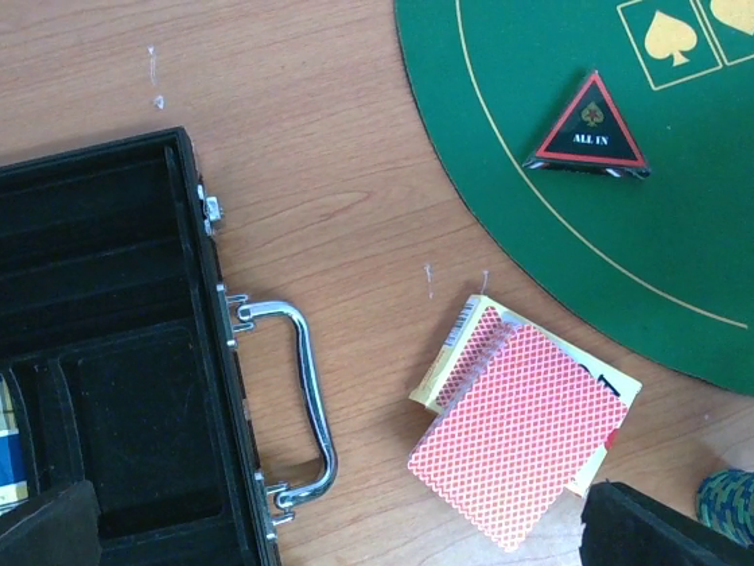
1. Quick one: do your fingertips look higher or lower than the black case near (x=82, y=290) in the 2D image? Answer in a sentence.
In the 2D image, the fingertips appear lower than the black case near (x=82, y=290).
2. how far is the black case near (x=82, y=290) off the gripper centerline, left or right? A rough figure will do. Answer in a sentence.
Lining my fingers up with the black case takes a sideways move of 14 cm left.
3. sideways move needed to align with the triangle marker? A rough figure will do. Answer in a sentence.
Relative to the jaws, the side-to-side position of the triangle marker is 14 cm right.
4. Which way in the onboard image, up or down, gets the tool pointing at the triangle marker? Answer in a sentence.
To be aimed dead at the triangle marker, I should move in my camera view up.
